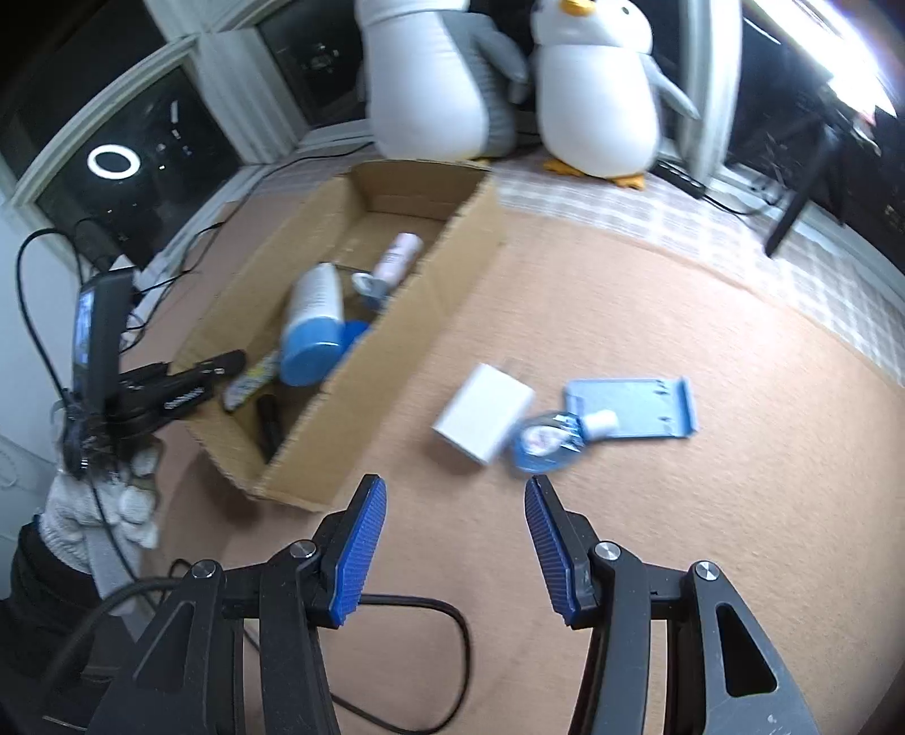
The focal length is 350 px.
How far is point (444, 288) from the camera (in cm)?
21.3
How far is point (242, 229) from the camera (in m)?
0.411
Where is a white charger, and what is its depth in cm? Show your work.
Location: (491, 401)
Endpoints: (458, 448), (511, 376)
Apparent span = sqrt((511 - 458)^2 + (448 - 376)^2) = 89 px
Physical span ≈ 4.8 cm
Depth = focal length * physical span / apparent span = 350 * 4.8 / 89 = 18.9 cm
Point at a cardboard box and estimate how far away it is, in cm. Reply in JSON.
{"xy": [347, 223], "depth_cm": 30.8}
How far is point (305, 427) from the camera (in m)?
0.156
